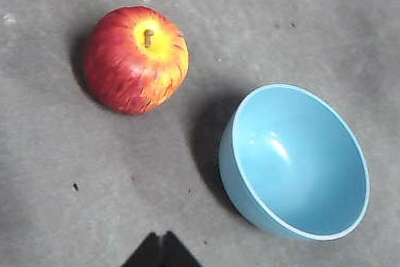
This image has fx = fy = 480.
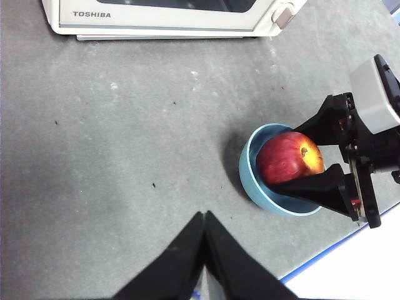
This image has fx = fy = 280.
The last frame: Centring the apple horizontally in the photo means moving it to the left.
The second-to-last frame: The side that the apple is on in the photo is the left.
